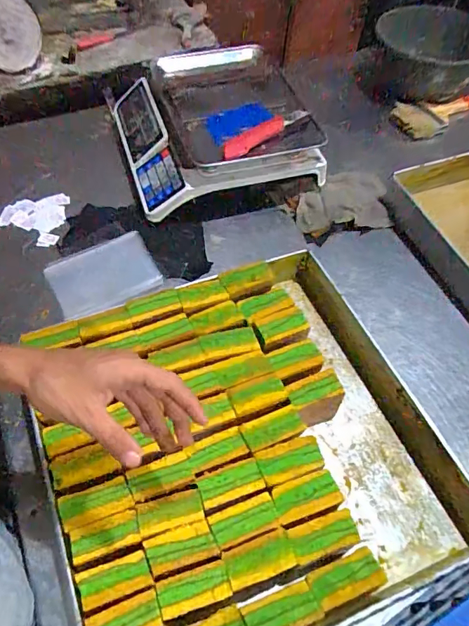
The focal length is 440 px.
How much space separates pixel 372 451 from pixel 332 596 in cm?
20.8

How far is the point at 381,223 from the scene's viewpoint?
2.663 feet

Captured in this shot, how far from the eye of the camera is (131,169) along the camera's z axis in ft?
2.745

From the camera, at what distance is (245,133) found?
76.3cm

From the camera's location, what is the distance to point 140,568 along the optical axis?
16.72 inches

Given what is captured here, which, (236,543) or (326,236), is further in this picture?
(326,236)

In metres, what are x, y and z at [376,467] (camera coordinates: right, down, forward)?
(0.185, 0.202, 0.575)

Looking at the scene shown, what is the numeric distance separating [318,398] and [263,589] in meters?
0.226

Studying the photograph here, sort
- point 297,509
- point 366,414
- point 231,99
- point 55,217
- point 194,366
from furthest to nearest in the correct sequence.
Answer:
point 231,99 → point 55,217 → point 366,414 → point 194,366 → point 297,509

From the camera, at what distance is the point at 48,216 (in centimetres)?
78.9

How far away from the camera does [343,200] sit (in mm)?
836

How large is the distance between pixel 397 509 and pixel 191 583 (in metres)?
0.276

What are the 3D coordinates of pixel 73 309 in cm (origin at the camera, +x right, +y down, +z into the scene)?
(-27.4, -0.6, 72.8)

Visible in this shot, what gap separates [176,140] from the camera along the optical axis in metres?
0.782

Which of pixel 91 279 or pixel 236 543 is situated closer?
pixel 236 543

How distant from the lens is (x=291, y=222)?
81.5 centimetres

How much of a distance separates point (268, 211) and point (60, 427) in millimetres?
528

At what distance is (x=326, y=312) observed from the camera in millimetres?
679

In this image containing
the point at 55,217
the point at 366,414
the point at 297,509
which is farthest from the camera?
the point at 55,217

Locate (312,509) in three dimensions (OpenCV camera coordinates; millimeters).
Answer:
(85, 214, 472)

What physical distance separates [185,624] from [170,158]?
69.2cm

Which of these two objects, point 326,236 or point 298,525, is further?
point 326,236

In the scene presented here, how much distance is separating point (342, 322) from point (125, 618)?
0.465 meters
